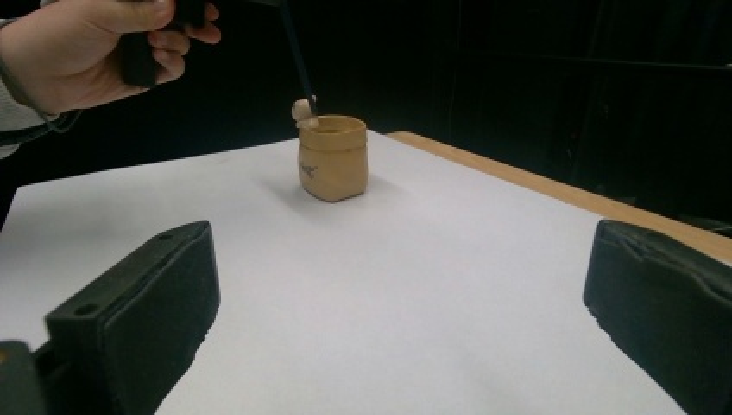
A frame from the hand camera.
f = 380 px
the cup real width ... 73 millimeters.
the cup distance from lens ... 386 millimeters.
